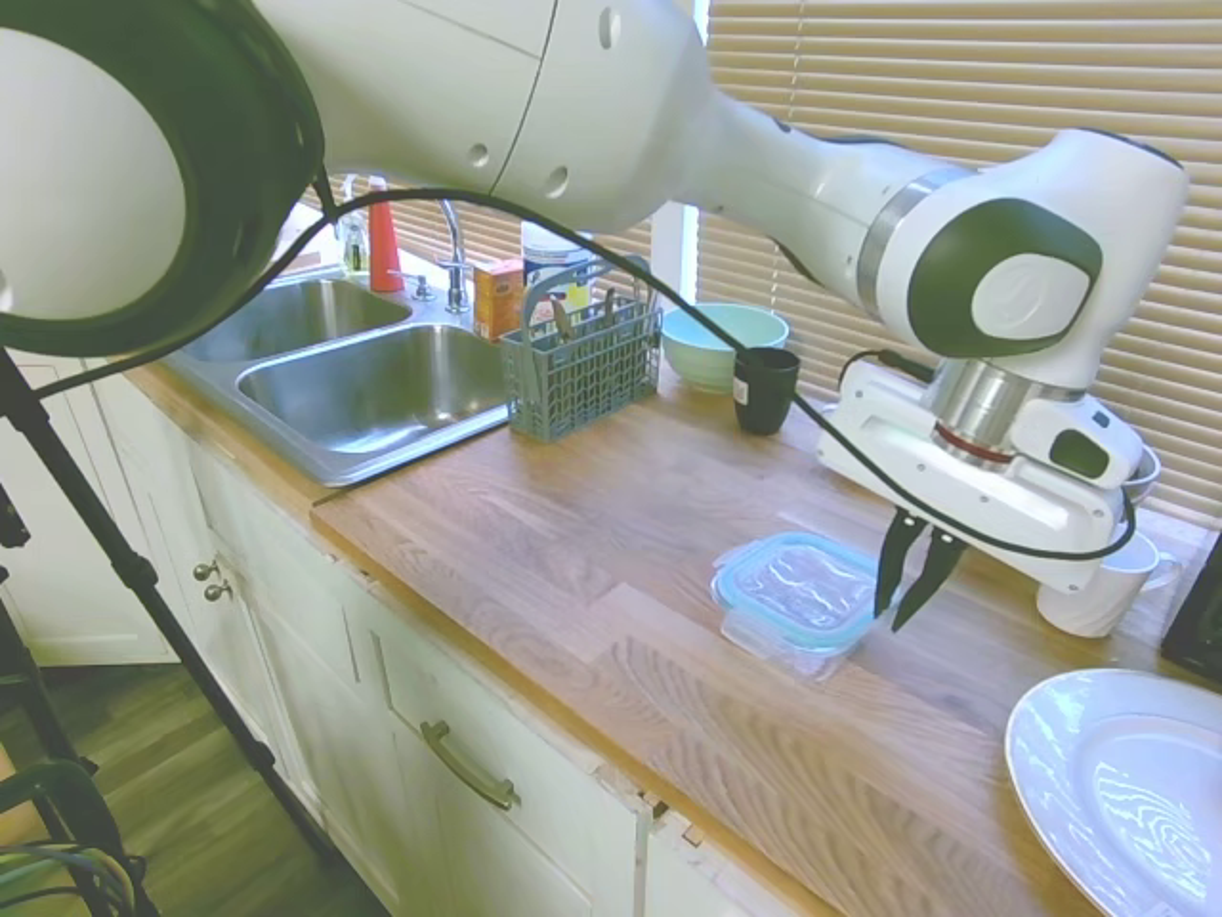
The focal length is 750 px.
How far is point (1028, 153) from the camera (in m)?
0.394
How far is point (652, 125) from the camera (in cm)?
28.3
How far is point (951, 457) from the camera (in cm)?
50.2
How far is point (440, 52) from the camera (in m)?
0.250
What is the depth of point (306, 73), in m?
0.243
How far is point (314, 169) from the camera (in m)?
0.238
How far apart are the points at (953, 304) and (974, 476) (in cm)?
16.4
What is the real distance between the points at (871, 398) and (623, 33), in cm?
33.3
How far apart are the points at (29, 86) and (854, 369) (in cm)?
48.4
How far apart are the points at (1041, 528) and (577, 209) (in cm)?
36.0
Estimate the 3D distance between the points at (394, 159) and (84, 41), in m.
0.108
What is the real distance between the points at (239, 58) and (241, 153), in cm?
2.9
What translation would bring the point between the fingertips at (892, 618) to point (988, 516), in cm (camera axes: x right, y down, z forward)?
3.1, -8.4, -8.4
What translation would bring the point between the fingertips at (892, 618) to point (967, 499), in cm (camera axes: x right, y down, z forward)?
2.0, -9.5, -7.8
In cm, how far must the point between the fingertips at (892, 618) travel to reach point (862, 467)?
12.5
